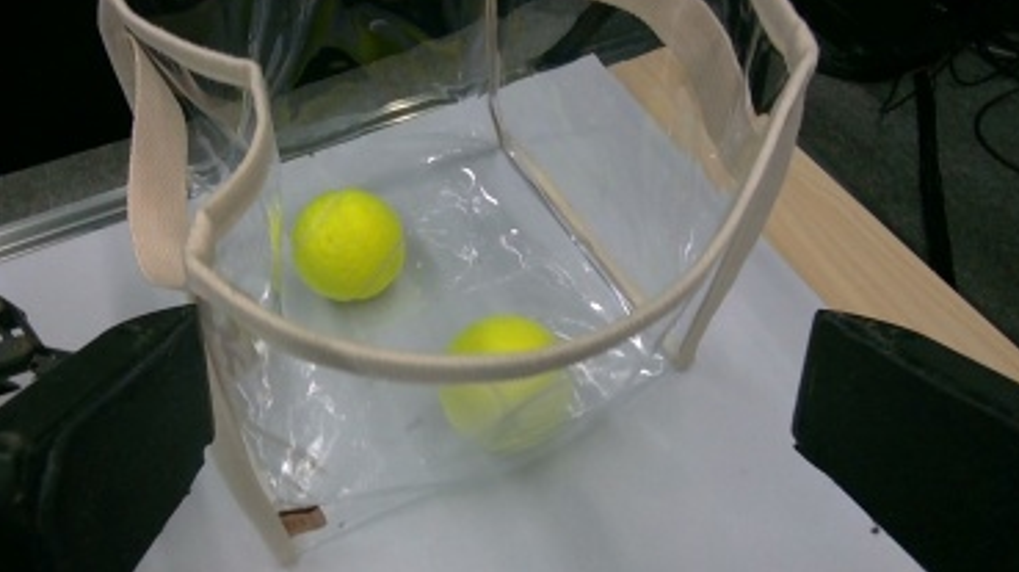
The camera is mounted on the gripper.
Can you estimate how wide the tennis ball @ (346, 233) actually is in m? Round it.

0.06 meters

